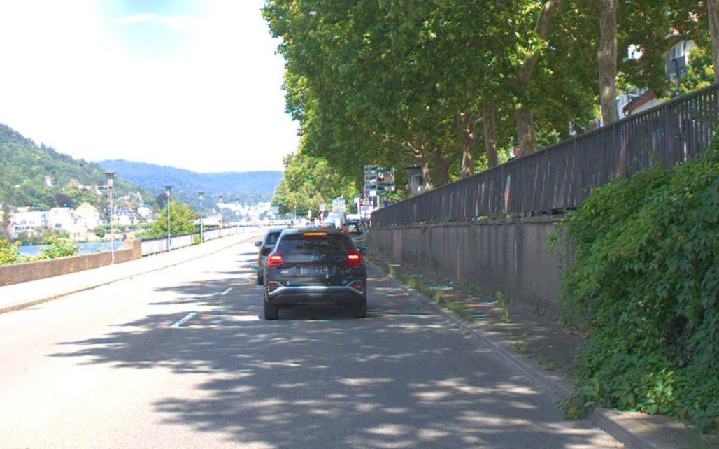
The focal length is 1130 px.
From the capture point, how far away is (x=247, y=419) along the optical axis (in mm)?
9215

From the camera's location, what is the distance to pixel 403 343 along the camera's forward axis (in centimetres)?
1496

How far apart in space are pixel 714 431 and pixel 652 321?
79.9 inches

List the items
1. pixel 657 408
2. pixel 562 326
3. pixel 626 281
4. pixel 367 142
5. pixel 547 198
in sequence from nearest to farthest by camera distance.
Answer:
pixel 657 408 < pixel 626 281 < pixel 562 326 < pixel 547 198 < pixel 367 142

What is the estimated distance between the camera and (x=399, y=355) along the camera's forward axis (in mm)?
13709

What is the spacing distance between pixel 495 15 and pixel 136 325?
572 inches

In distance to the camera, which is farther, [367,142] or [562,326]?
[367,142]

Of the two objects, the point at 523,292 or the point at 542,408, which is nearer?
the point at 542,408

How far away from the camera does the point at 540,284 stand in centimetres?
1742

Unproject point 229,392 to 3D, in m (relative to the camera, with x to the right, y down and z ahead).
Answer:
(-1.26, 1.55, 10.93)

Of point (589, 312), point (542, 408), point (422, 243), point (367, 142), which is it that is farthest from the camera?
point (367, 142)

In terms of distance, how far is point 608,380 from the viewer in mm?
9262

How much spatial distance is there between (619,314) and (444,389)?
177 centimetres

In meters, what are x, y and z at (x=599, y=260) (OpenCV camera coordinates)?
(2.14, 0.31, 10.11)

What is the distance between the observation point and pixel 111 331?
18.0 meters

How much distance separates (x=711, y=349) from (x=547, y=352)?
3962mm

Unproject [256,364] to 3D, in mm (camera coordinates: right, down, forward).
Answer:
(-1191, 1543, 13049)

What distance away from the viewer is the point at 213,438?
8404mm

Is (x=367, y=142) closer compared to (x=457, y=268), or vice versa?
(x=457, y=268)

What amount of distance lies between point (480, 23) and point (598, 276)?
2021 cm

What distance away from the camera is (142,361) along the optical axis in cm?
1359

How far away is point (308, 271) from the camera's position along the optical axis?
61.7 feet

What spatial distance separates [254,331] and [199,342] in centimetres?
171
